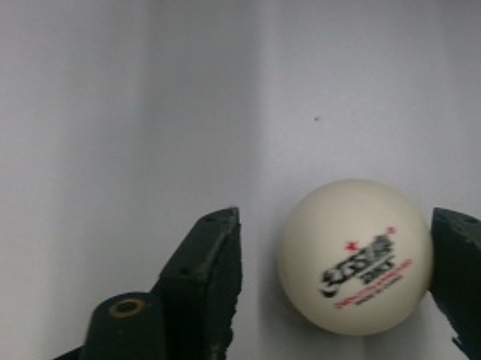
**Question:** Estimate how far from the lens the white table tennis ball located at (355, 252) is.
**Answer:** 3.6 in

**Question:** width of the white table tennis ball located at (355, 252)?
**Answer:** 1.3 in

